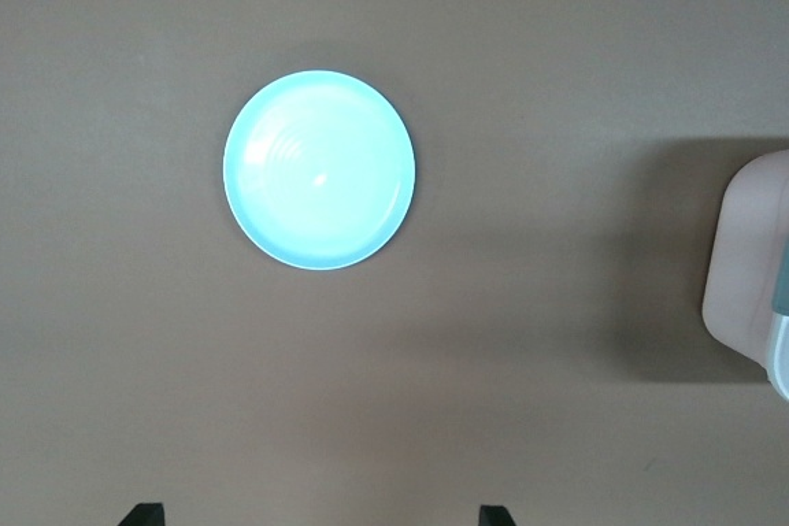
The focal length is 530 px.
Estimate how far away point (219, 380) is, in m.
0.589
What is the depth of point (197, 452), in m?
0.613
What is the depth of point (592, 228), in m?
0.544
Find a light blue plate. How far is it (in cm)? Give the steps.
Pixel: (318, 160)
Edge pixels: (319, 71), (319, 269)
Size in the image = 269 - 71 = 198 px
Actual size ≈ 18.5 cm
Distance from the camera = focal length × actual size / size in the image = 530 × 18.5 / 198 = 49.5 cm
